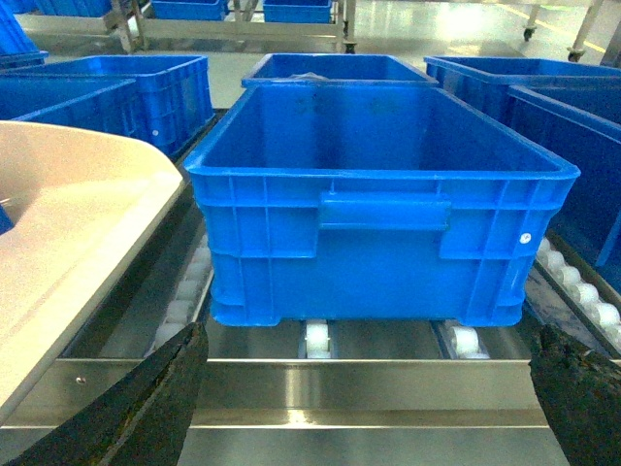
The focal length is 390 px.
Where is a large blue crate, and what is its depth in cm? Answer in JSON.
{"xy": [340, 68], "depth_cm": 106.5}
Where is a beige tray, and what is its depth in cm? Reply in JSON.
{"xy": [84, 194], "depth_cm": 28.0}
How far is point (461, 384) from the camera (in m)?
0.345
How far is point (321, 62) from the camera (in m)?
1.055
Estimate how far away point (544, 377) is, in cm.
9.0
